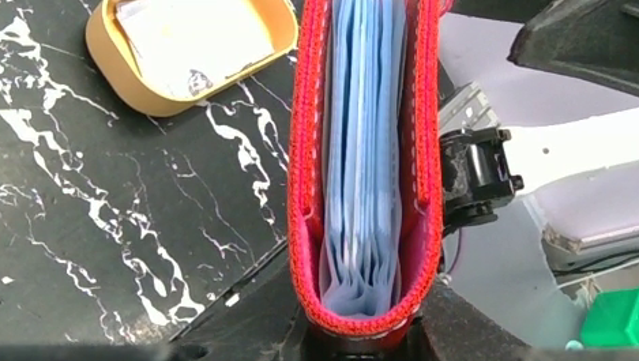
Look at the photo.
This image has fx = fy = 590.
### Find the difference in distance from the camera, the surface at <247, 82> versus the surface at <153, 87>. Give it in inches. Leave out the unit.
4.7

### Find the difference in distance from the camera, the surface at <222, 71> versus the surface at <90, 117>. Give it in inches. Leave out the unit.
2.8

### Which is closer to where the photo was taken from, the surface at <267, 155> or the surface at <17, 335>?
surface at <17, 335>

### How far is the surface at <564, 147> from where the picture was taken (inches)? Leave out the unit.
20.1

